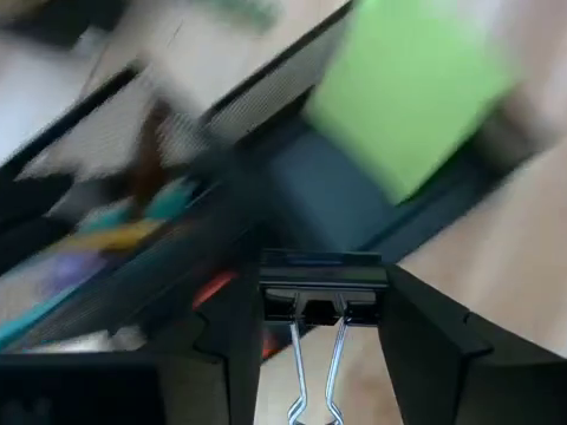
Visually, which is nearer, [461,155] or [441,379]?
[441,379]

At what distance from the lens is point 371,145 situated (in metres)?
0.191

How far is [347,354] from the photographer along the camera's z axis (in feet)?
0.629

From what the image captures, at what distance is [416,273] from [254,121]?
0.115 meters

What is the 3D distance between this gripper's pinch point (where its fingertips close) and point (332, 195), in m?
0.104

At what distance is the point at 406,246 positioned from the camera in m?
0.192

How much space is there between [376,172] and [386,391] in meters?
0.109

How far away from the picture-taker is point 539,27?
203 mm

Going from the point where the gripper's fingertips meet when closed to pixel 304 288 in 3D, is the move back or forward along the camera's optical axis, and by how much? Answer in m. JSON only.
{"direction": "back", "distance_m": 0.024}

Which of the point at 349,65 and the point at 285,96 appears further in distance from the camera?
the point at 285,96

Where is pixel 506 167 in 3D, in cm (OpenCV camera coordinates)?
(11.2, -2.3, 19.0)

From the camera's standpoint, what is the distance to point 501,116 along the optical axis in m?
0.196

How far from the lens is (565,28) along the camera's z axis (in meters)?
0.200

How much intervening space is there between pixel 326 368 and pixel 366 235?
0.233ft

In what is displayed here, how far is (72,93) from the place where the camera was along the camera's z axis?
0.838 ft

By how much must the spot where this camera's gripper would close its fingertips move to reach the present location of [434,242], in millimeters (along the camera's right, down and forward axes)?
(65, -5, 84)

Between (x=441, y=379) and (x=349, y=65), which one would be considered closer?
(x=441, y=379)

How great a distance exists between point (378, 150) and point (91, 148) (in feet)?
0.581

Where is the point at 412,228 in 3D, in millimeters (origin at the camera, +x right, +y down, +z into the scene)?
(65, 8, 192)

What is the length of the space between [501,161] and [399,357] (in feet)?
0.472

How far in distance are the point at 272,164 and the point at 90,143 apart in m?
0.122

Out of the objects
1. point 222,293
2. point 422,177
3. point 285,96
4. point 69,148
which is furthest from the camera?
point 69,148

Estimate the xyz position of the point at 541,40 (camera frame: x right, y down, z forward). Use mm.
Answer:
(138, -92, 201)

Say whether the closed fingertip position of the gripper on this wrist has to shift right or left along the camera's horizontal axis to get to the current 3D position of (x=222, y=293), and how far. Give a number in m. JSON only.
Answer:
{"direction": "left", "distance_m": 0.025}

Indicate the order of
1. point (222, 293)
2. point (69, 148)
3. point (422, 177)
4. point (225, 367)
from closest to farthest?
1. point (225, 367)
2. point (222, 293)
3. point (422, 177)
4. point (69, 148)

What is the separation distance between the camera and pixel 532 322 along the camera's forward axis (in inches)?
7.01

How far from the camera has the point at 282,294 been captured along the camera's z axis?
0.287 feet
